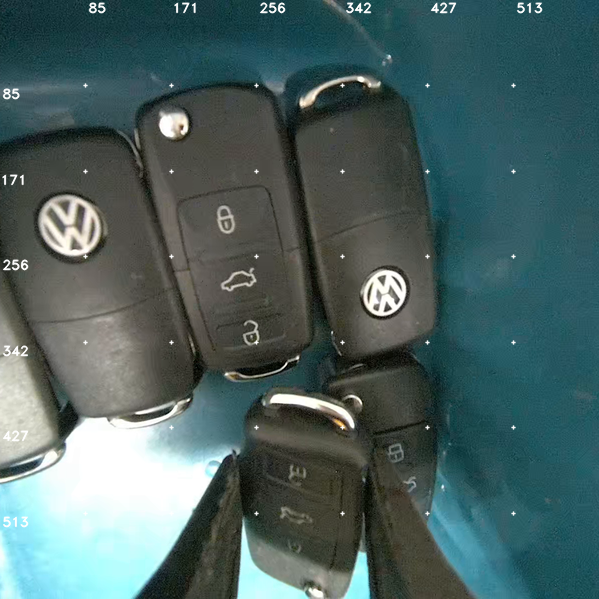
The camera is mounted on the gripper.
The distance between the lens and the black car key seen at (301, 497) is 0.081m.
